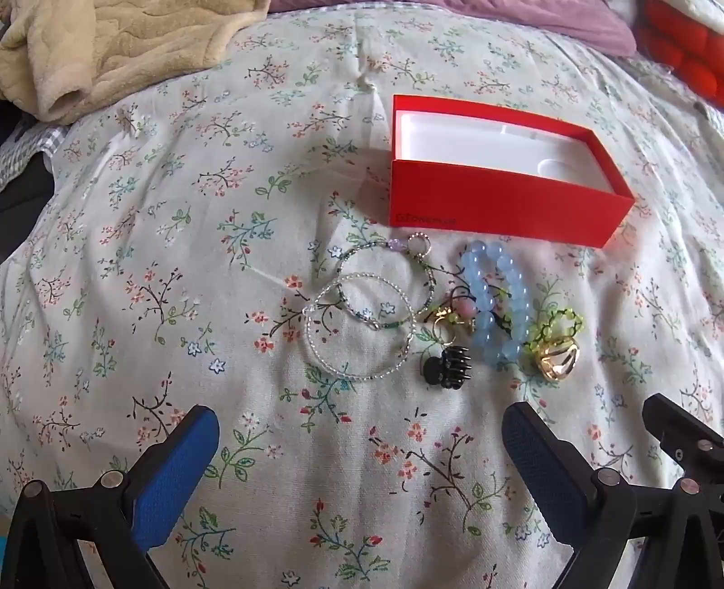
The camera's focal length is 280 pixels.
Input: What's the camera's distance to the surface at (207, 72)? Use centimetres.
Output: Approximately 33.6 cm.
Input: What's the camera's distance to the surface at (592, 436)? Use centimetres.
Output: Approximately 15.4 cm.
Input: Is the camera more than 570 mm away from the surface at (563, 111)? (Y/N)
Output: N.
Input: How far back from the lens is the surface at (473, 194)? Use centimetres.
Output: Approximately 19.5 cm.
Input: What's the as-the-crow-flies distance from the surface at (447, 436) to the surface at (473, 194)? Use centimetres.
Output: Approximately 14.6 cm.
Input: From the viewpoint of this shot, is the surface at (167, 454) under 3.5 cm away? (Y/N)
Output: N.
